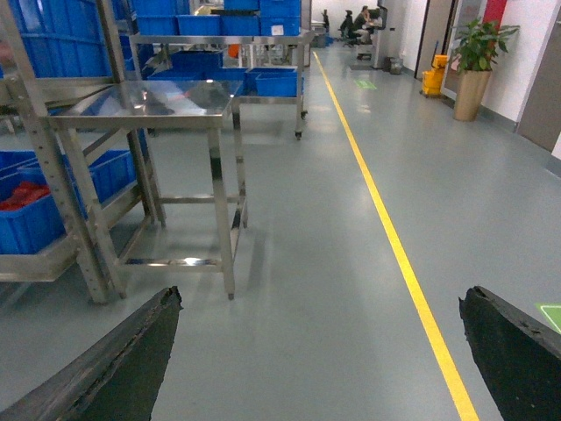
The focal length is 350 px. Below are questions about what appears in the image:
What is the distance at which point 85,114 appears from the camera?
1.108 meters

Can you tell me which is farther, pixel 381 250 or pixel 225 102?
pixel 381 250

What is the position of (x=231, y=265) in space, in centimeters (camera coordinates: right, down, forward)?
(-21.9, 19.1, 141.0)

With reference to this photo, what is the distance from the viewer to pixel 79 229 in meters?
1.264

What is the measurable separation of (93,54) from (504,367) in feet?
5.980

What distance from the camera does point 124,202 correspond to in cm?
173.8

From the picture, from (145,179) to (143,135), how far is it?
0.231m

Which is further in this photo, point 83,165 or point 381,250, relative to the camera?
point 381,250

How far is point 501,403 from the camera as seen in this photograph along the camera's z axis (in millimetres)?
86

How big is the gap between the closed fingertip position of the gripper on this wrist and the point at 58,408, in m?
0.064

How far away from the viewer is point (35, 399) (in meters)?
0.061

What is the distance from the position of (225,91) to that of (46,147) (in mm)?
663

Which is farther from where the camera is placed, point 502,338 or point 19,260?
point 19,260

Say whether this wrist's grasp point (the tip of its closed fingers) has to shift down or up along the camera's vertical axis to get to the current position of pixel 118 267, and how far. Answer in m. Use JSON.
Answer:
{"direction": "down", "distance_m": 0.180}

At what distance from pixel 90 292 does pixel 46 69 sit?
867 mm

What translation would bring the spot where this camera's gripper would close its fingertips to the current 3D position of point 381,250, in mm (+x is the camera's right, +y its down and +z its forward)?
(480, 146, 1714)

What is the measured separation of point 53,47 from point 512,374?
64.31 inches

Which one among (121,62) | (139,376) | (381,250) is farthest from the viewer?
(381,250)

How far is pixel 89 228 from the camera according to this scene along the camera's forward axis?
1341 mm

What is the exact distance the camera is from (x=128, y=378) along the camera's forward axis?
0.239 feet

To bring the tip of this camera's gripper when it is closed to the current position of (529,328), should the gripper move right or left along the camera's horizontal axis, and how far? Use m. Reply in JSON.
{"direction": "right", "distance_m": 0.048}

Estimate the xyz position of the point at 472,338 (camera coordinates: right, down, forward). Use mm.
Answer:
(51, 33, 96)

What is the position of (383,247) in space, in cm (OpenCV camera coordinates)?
(50.2, 15.7, 183.1)

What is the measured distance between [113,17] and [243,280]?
1.262m

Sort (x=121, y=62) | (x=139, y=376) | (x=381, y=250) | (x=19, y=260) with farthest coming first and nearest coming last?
1. (x=381, y=250)
2. (x=121, y=62)
3. (x=19, y=260)
4. (x=139, y=376)

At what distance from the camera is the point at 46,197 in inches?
48.91

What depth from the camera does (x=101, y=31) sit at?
60.84 inches
